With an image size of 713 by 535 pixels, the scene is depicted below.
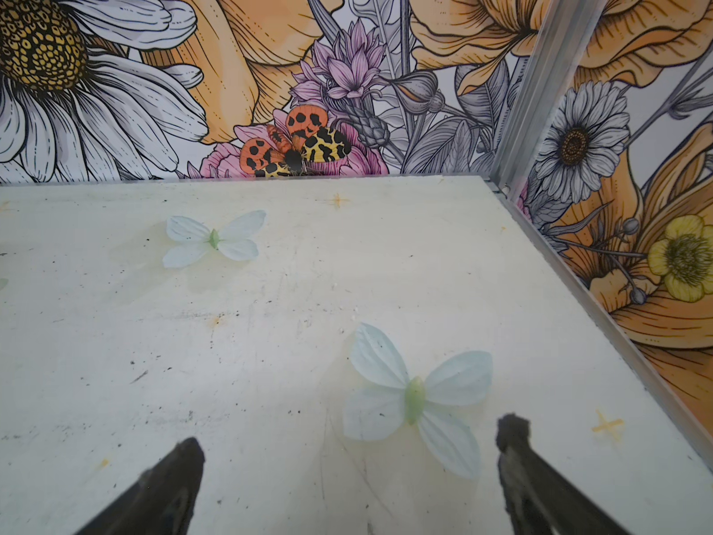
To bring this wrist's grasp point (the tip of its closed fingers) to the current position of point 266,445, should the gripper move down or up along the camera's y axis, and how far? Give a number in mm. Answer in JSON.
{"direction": "down", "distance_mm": 46}

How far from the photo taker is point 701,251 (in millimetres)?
241

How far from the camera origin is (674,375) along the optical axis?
26.2 centimetres

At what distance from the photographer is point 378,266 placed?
0.289m

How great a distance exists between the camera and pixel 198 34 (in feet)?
1.067

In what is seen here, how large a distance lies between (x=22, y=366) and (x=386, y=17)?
43.8 centimetres

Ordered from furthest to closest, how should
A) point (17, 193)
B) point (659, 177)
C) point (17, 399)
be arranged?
point (17, 193) > point (659, 177) > point (17, 399)

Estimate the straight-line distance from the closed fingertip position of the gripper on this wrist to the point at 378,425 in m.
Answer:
0.103

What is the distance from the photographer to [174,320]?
234mm

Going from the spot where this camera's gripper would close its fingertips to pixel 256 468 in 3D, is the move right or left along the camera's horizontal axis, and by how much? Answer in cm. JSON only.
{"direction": "left", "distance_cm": 5.4}

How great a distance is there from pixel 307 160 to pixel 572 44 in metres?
0.335

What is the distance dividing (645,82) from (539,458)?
0.358 meters

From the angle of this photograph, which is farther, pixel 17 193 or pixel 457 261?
pixel 17 193

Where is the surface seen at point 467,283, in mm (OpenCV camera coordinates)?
(102, 15, 277)

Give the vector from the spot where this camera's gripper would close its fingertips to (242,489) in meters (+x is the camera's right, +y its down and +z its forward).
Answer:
(-0.060, 0.060, 0.066)

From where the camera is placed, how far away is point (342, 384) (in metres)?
0.204

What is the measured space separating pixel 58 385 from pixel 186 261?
0.413ft

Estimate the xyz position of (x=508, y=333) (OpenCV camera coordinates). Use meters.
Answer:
(0.122, 0.050, 0.241)

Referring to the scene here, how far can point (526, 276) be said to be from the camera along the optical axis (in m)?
0.286

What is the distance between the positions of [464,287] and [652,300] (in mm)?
173

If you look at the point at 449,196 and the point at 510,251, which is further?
the point at 449,196

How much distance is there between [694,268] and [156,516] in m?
0.370

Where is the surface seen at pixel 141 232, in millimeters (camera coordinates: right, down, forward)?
(-226, -34, 310)

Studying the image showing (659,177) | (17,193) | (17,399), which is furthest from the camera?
(17,193)

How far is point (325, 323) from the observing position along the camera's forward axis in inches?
9.41

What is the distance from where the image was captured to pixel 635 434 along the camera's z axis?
189mm

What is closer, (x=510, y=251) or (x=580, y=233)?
(x=510, y=251)
